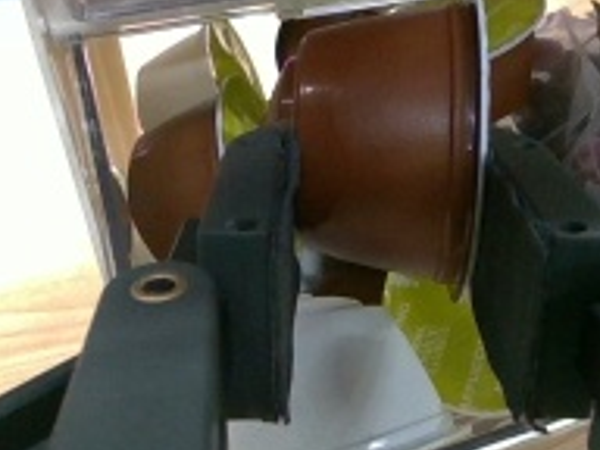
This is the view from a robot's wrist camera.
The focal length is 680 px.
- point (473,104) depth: 3.6 in.
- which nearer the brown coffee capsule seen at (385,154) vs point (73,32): The brown coffee capsule seen at (385,154).
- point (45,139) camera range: 12.4 in.
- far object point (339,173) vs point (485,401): Point (485,401).
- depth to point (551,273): 2.9 in.
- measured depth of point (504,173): 3.4 in.
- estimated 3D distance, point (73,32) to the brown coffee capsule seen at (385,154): 2.4 in.
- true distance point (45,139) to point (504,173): 10.7 in.
